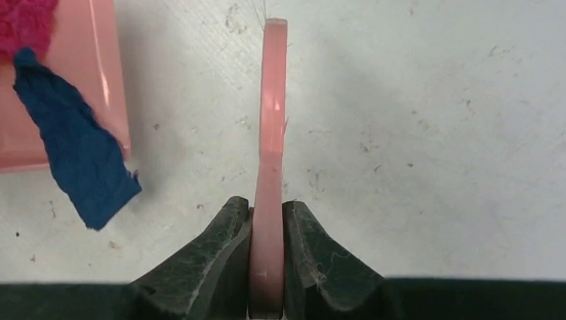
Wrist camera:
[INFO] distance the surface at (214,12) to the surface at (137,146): 131 mm.
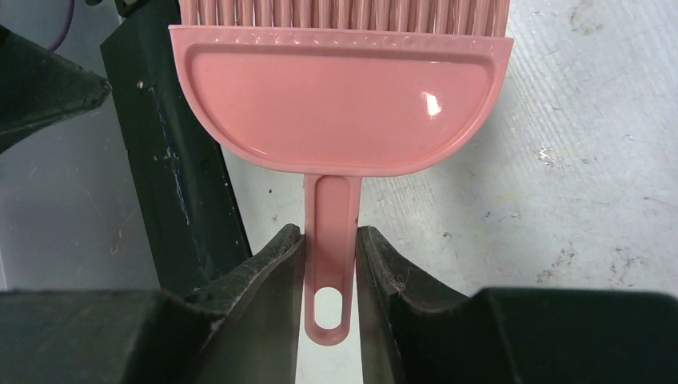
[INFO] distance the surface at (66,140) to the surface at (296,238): 504 mm.
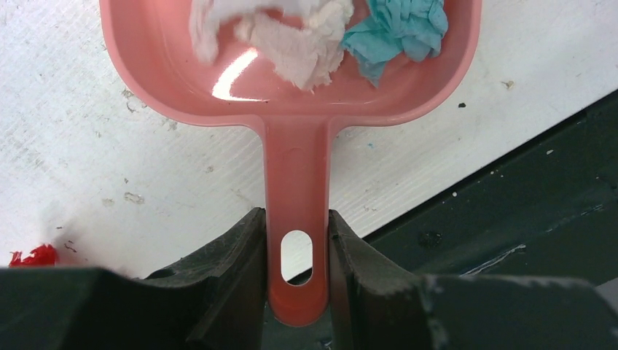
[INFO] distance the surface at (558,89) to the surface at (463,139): 54 mm.
